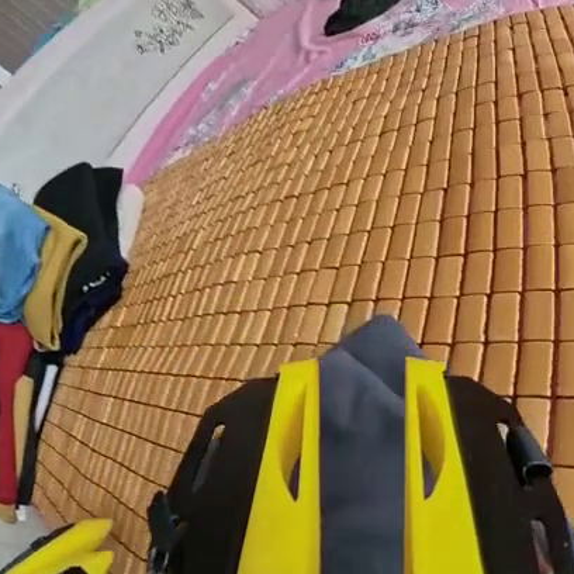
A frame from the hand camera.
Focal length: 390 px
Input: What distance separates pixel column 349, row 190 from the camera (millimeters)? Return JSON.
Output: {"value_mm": 445}
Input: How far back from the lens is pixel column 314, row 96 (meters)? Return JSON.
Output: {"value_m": 0.685}
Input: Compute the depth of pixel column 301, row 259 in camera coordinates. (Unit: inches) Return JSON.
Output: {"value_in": 16.9}
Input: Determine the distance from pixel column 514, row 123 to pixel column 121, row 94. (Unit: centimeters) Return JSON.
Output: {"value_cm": 137.2}
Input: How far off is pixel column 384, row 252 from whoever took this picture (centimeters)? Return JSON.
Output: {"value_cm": 35.8}
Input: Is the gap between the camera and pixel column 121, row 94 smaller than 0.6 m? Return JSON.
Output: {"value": false}
